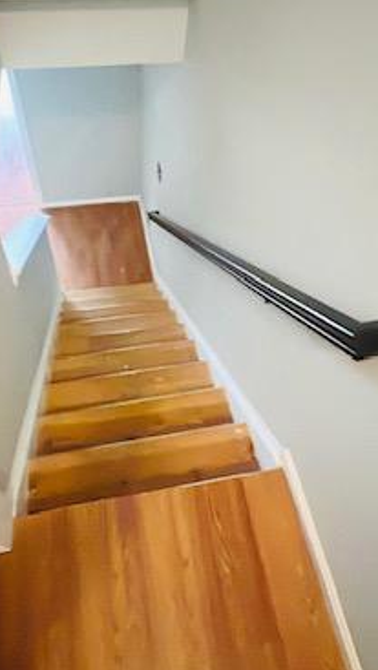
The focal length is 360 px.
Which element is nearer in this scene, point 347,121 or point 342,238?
point 347,121

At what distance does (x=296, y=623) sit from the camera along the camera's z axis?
121 cm

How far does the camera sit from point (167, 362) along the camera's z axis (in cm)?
220

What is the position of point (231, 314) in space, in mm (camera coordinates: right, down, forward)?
(184, -135, 1692)

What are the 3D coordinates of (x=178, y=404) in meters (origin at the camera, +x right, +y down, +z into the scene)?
(-0.06, 0.26, 1.77)

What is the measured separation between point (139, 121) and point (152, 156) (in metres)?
0.64

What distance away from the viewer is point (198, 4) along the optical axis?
1380 millimetres

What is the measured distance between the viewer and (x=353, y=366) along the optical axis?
35.6 inches

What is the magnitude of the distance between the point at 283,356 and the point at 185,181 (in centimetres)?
138

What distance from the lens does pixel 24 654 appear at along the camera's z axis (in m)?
1.13

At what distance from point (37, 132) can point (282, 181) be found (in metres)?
3.16

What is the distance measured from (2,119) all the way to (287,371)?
326 centimetres

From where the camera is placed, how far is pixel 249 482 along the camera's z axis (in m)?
1.34

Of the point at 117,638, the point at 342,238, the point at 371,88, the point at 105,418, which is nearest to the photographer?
the point at 371,88

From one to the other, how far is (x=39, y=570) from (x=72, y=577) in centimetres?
10

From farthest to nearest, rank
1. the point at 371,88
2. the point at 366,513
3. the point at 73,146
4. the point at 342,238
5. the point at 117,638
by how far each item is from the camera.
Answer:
the point at 73,146
the point at 117,638
the point at 366,513
the point at 342,238
the point at 371,88

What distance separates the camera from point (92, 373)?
7.00 ft

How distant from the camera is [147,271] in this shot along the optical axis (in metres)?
4.14

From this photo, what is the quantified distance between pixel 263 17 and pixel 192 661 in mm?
1720

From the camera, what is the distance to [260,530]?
1.30 metres

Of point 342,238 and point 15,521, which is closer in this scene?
point 342,238

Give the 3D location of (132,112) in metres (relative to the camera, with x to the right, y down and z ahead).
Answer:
(-0.58, -2.31, 3.21)

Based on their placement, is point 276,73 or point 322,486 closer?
point 276,73
